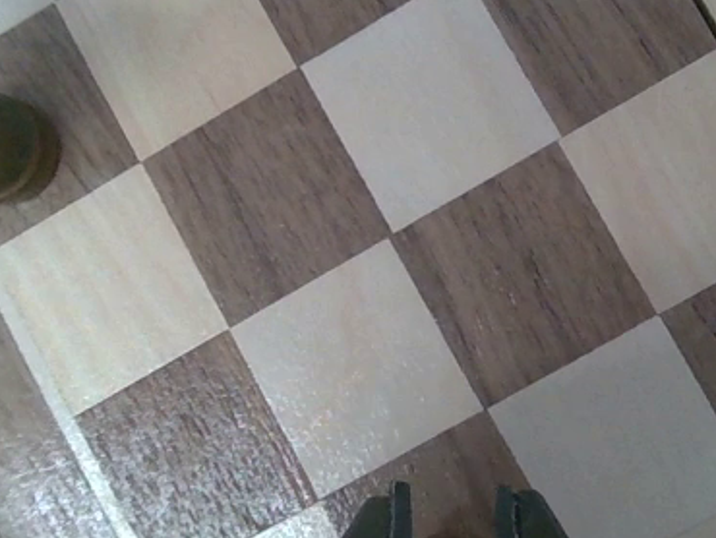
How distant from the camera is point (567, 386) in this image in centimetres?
11.3

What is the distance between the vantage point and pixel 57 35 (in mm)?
128

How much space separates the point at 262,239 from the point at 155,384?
2.9 cm

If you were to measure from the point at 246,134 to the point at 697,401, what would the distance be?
0.266 feet

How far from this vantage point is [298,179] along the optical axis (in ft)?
0.396

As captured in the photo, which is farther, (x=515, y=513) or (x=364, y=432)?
(x=364, y=432)

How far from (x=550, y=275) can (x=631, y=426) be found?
0.085ft

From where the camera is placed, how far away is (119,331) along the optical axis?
12.6cm

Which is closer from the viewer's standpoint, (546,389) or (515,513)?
(515,513)

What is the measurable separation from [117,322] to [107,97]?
3.6cm

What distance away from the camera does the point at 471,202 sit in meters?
0.116

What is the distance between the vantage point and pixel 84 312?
0.416 feet

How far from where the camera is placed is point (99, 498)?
0.412 ft

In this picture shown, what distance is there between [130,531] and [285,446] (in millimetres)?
29

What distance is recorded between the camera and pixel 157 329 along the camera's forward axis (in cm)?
12.4

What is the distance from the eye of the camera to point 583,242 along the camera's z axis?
0.370ft

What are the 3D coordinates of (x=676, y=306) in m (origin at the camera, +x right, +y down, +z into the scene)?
(0.048, 0.006, 0.110)

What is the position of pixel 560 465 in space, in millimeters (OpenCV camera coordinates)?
(31, 30, 113)

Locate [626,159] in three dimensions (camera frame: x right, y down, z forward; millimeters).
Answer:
(41, -17, 112)
